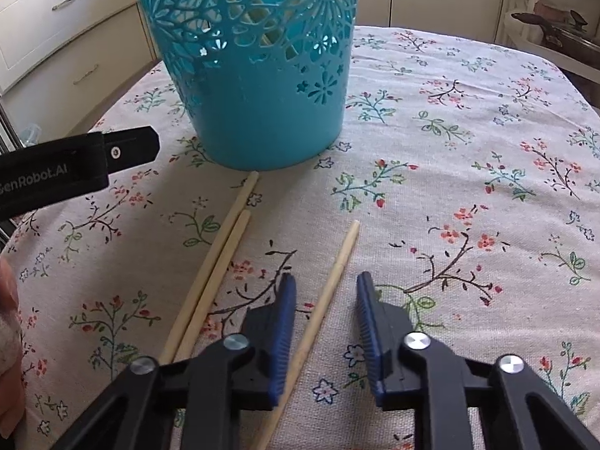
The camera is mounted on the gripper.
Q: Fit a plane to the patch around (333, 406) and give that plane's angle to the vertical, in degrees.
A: 90 deg
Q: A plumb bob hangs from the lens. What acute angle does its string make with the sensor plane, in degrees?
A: 53 deg
